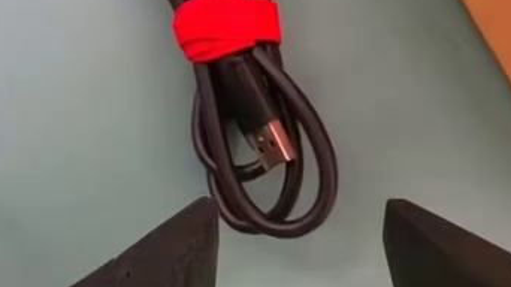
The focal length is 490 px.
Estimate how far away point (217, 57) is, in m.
0.144
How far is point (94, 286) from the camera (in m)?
0.065
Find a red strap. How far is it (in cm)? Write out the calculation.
Location: (223, 23)
Opposite edges: (176, 35), (276, 9)
Size in the image = sqrt((276 - 176)**2 + (35 - 9)**2) = 103 px
Actual size ~ 3.1 cm
Depth = focal length * actual size / size in the image = 490 * 3.1 / 103 = 14.7 cm
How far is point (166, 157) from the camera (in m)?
0.169
